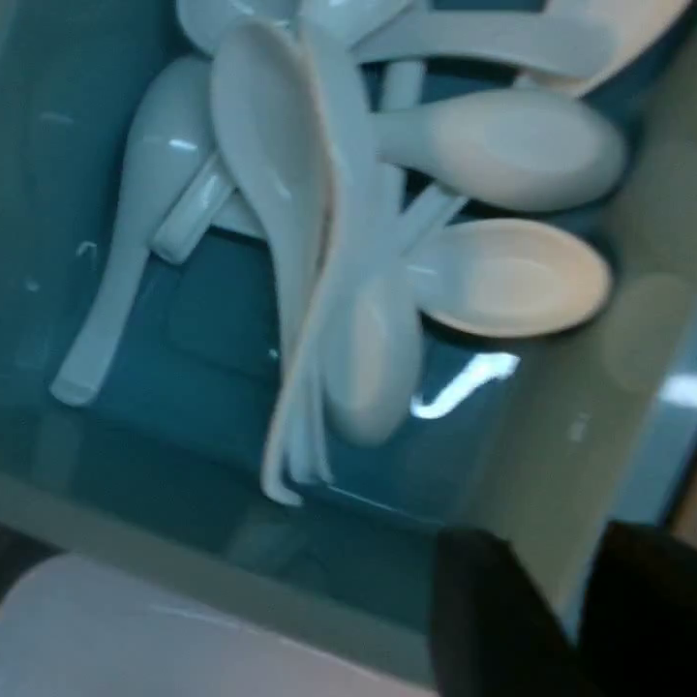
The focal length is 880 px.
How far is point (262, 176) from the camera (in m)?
0.298
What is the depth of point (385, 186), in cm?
29.0
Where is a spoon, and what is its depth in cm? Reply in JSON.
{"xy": [172, 112], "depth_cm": 30.7}
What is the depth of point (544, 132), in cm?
28.2
